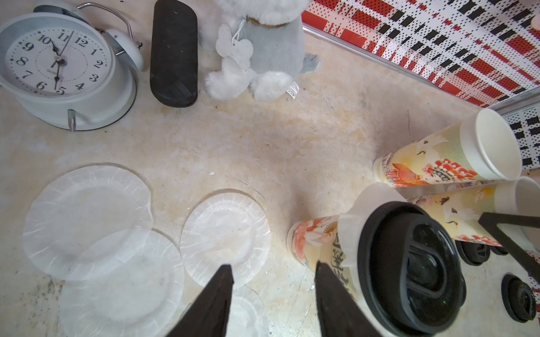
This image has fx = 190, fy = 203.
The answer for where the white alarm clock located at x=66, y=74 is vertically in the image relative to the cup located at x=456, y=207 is up.
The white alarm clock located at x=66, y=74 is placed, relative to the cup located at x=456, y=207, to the left in this shot.
